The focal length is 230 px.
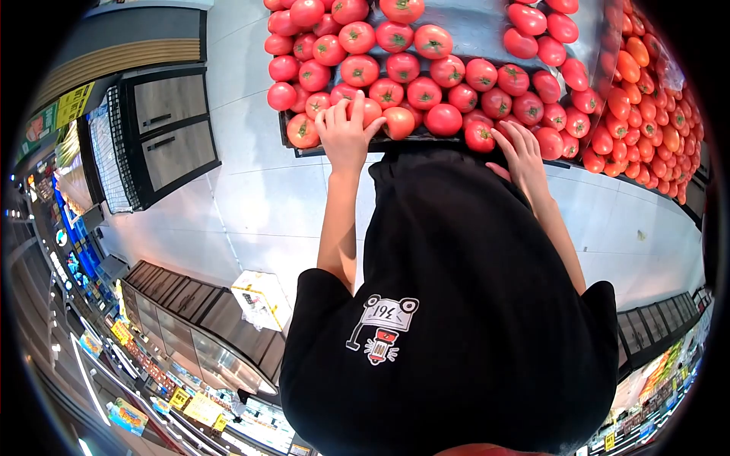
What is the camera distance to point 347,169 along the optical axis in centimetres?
43.0

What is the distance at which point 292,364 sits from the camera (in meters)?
0.24

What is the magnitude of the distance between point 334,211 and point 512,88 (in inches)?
17.24

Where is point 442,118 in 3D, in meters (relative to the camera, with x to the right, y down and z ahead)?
(0.147, -0.227, 0.383)

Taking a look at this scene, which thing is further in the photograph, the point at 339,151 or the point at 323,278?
the point at 339,151

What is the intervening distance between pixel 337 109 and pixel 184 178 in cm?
156.2

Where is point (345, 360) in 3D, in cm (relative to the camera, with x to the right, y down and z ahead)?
(-1.9, 12.5, 21.6)

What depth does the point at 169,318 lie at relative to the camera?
6.790ft

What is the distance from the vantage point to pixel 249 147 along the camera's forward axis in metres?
1.51

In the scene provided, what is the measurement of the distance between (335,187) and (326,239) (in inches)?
4.12

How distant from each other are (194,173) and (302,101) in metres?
1.45

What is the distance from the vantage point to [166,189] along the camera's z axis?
113.5 cm

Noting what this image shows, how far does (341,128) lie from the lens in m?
0.38

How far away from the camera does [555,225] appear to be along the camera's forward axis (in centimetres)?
33.3

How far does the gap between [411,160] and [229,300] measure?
7.719 ft

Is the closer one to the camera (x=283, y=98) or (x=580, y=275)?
(x=580, y=275)

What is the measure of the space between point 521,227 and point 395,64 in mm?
346

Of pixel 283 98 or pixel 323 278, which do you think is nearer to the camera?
pixel 323 278

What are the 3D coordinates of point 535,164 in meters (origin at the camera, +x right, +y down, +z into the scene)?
(0.313, -0.136, 0.327)

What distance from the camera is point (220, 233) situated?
2.05 m

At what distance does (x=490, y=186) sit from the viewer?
314mm
